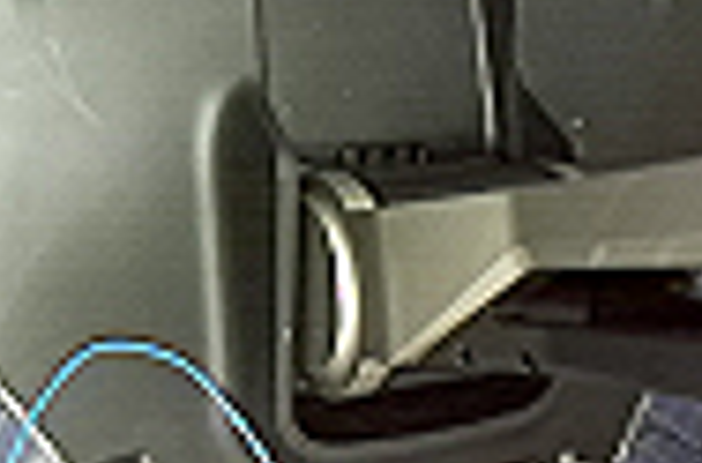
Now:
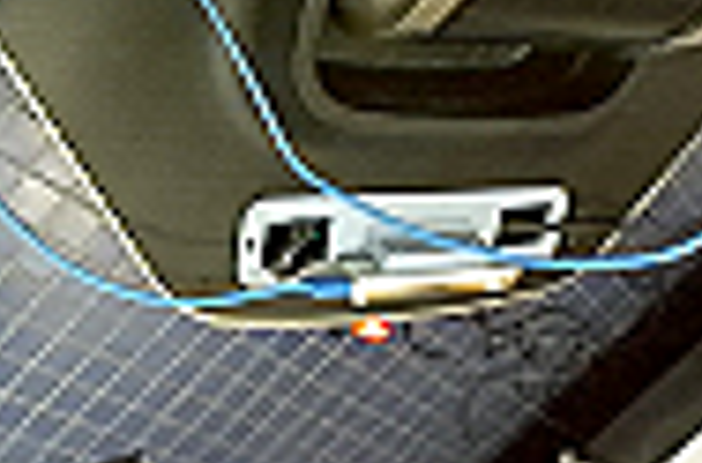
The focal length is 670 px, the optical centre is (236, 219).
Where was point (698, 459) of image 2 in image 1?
out of view
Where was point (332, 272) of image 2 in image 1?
out of view
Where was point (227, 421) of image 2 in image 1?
out of view
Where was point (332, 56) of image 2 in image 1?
[311, 389]
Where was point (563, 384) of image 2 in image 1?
out of view
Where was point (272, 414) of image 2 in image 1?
out of view
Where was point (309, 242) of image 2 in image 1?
out of view
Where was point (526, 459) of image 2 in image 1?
out of view
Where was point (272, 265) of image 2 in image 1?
out of view
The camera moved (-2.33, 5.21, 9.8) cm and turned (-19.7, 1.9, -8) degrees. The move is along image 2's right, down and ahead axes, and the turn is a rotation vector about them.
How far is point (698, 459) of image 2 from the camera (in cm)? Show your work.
Match in image 1: out of view, so can't triangulate
Estimated depth ≈ 90.6 cm
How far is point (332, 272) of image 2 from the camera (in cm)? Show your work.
Match in image 1: out of view, so can't triangulate
Estimated depth ≈ 38.1 cm
